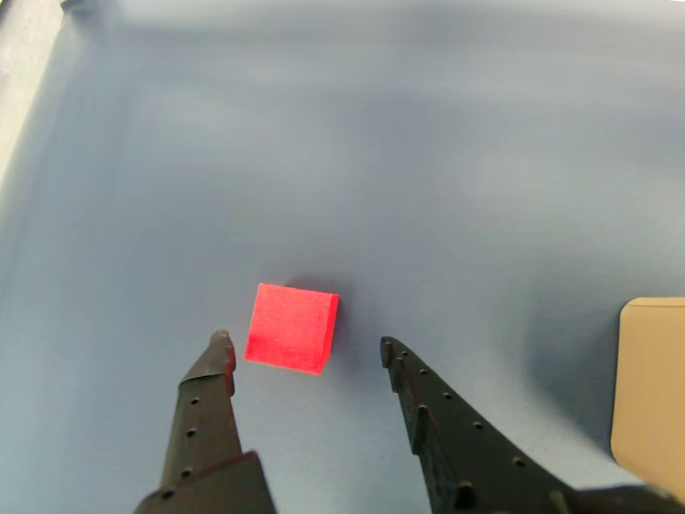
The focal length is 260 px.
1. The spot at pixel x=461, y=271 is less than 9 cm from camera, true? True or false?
false
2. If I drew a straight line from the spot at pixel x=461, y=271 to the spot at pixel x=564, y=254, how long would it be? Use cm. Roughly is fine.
approximately 6 cm
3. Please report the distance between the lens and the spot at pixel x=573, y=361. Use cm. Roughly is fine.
approximately 15 cm
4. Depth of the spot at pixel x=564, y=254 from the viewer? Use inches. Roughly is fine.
approximately 6 in
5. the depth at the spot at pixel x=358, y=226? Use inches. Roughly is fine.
approximately 7 in
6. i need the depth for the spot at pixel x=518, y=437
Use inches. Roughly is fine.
approximately 6 in
